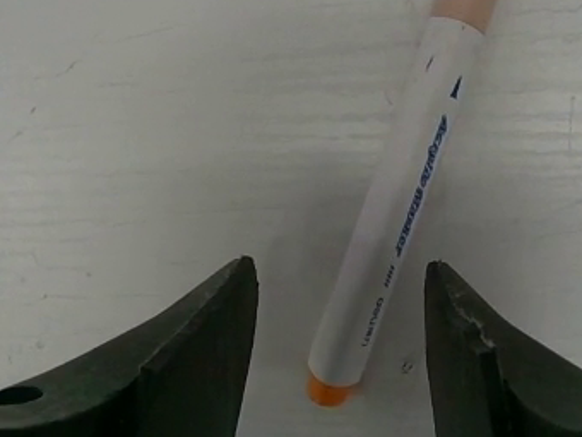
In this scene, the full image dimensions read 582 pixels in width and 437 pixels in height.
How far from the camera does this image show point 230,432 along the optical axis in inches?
4.94

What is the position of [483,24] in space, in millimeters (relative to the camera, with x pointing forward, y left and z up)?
(145, -43, 43)

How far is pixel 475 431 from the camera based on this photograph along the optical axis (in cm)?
8.1

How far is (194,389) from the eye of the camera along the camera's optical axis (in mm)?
99

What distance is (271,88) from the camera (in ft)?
0.53

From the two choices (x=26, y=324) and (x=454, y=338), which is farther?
(x=26, y=324)

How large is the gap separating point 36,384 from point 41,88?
10.7 centimetres

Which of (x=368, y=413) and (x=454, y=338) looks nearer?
(x=454, y=338)

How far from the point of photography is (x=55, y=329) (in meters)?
0.18

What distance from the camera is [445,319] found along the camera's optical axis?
0.11 meters

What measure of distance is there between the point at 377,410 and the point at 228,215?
0.198ft

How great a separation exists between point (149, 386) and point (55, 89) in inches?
4.39

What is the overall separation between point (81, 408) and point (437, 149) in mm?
101

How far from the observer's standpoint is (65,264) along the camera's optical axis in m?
0.18

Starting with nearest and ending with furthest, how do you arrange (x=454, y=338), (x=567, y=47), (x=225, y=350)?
1. (x=454, y=338)
2. (x=225, y=350)
3. (x=567, y=47)

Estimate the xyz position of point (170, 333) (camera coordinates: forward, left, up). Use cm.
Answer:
(10.4, 1.8, -1.7)

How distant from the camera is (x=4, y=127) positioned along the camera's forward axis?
0.18 metres

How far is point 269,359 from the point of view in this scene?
6.69 inches

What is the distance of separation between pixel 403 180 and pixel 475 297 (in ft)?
0.14

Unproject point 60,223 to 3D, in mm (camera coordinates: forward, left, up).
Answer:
(178, 58, -1)

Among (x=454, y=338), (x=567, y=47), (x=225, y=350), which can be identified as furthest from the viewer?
(x=567, y=47)

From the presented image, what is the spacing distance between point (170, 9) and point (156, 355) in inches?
3.85

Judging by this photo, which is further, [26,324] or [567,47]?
[26,324]
